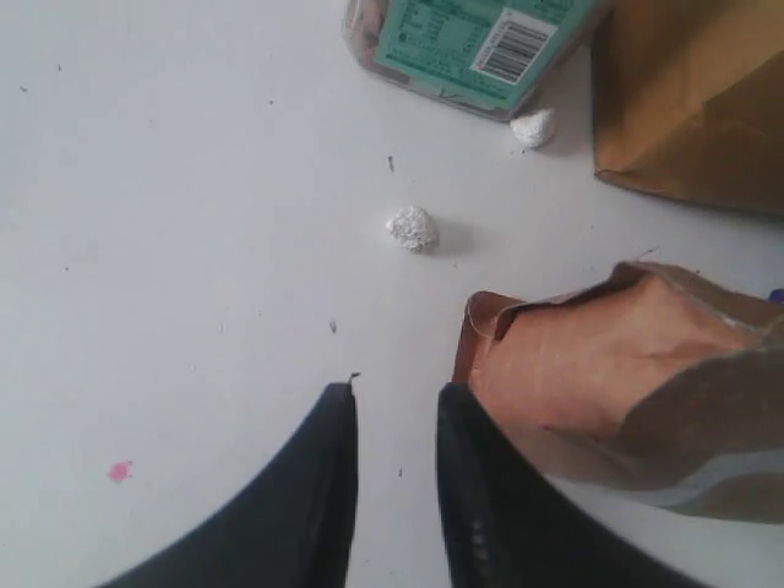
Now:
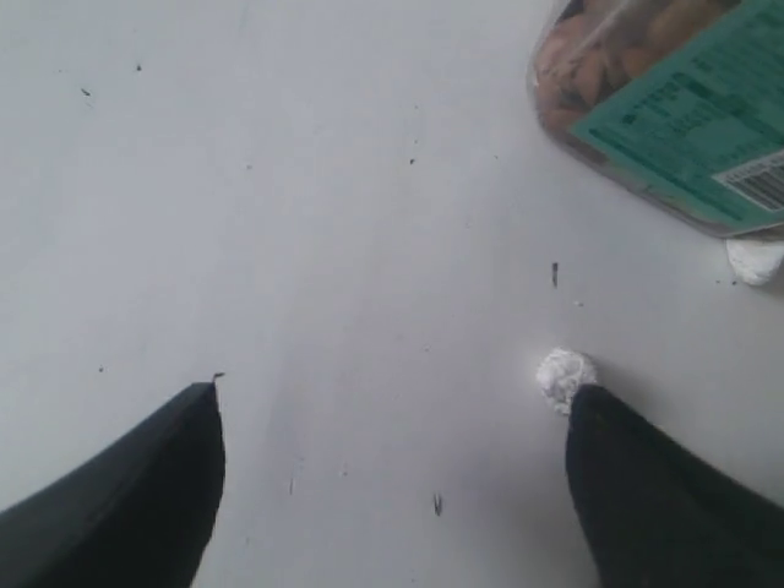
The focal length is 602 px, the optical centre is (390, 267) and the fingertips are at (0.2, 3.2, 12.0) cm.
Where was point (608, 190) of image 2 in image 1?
[418, 102]
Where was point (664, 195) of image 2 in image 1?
[453, 95]
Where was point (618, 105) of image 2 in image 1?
[391, 29]
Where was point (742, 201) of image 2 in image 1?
[496, 82]
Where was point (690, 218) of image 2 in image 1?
[479, 110]
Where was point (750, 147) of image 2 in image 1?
[475, 36]
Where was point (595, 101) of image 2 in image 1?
[379, 31]
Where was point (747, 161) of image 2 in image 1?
[480, 47]
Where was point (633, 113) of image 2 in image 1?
[402, 31]
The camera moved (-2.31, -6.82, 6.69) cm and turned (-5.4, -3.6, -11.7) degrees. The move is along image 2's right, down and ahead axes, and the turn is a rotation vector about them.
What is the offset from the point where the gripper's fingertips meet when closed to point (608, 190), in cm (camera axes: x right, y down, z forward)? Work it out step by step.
In image 1: (418, 102)
Lens distortion: small
With the camera's turn undone = (418, 102) rotated by (5.4, 3.6, 11.7) degrees = (497, 52)
Parallax in y = 52 − 190 = -138 px
Pixels from centre = 52 − 267 = -215 px
Depth = (focal length × move down − pixels from centre × move ahead) ÷ parallax = (602 × (-6.82) − (-215) × 6.69) ÷ (-138) = (-4105.64 − (-1438.35)) ÷ (-138) = -2667.29 ÷ (-138) = 19.3 cm
Right of the camera = (x − centre x) × depth ÷ focal length = (608 − 390) × 19.3 ÷ 602 = 7.0 cm
Down from the camera = (y − centre y) × depth ÷ focal length = (190 − 267) × 19.3 ÷ 602 = -2.5 cm
Offset = (right, down, depth) − fingertips = (7.0, -2.5, 19.3) − (0.2, 3.2, 12.0) = (6.8, -5.7, 7.3) cm
If I closed now, would that point be between the fingertips? no
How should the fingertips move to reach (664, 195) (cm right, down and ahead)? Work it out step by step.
In image 1: (453, 95)
Lens distortion: small
With the camera's turn undone = (453, 95) rotated by (5.4, 3.6, 11.7) degrees = (535, 51)
Parallax in y = 51 − 195 = -144 px
Pixels from centre = 51 − 267 = -216 px
Depth = (focal length × move down − pixels from centre × move ahead) ÷ parallax = (602 × (-6.82) − (-216) × 6.69) ÷ (-144) = (-4105.64 − (-1445.04)) ÷ (-144) = -2660.6 ÷ (-144) = 18.5 cm
Right of the camera = (x − centre x) × depth ÷ focal length = (664 − 390) × 18.5 ÷ 602 = 8.4 cm
Down from the camera = (y − centre y) × depth ÷ focal length = (195 − 267) × 18.5 ÷ 602 = -2.2 cm
Offset = (right, down, depth) − fingertips = (8.4, -2.2, 18.5) − (0.2, 3.2, 12.0) = (8.2, -5.4, 6.5) cm
If I closed now, would that point be between the fingertips? no
